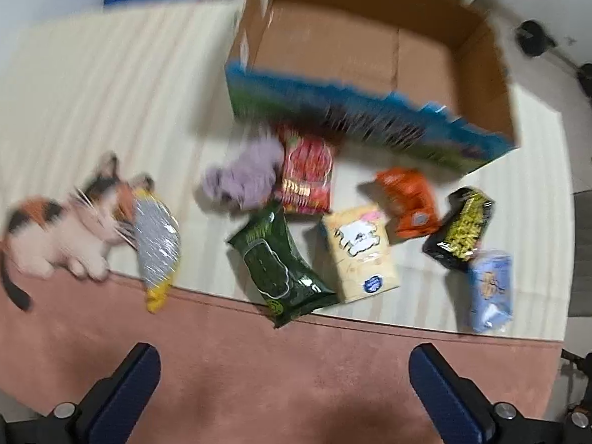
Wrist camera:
Of the two ends of the x-interval covering the orange snack packet @ (407,187) and the lilac plush toy, which, right or left, is set by the lilac plush toy?
=> left
Counting objects from the left edge of the photo, would the orange snack packet @ (407,187) be counted before the lilac plush toy?
=> no
